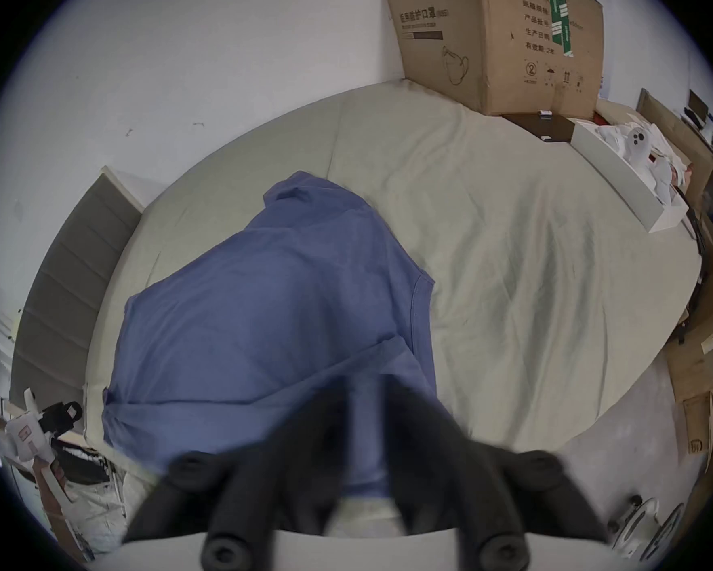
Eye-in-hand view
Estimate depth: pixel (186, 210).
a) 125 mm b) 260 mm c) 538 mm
c)
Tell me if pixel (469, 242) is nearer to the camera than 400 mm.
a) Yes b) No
a)
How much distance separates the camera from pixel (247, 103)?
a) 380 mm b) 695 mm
b)
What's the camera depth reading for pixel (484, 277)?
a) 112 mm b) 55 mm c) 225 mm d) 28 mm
c)
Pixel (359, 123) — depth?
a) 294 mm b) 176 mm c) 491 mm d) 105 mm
c)
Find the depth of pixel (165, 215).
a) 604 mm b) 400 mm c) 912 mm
a)
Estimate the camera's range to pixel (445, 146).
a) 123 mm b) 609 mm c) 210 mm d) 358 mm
d)
